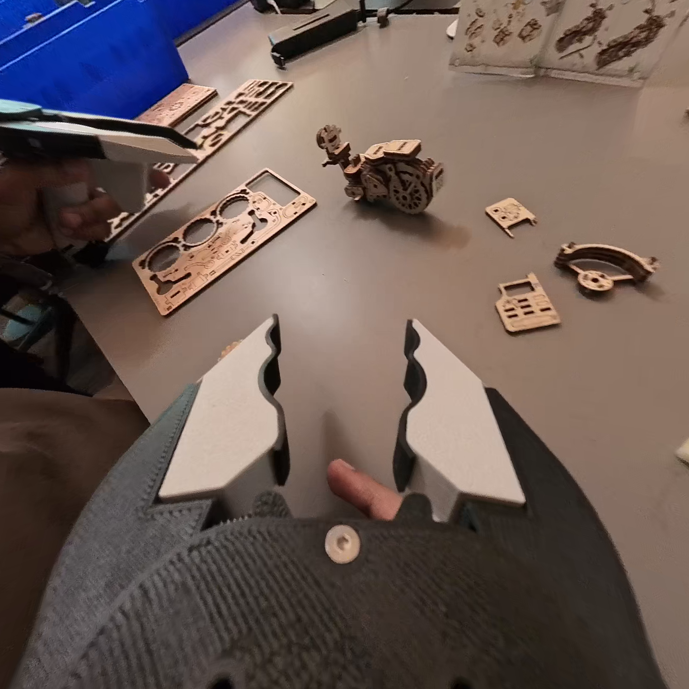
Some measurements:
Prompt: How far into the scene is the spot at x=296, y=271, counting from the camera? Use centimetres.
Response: 23.0 cm

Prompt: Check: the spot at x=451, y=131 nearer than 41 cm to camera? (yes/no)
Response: yes

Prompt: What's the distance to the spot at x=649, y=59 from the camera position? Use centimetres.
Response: 23.0 cm

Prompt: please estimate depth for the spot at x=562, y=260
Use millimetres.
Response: 176 mm

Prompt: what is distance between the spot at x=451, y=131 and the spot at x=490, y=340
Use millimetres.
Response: 221 mm

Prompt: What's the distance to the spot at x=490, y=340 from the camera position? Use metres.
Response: 0.170 m

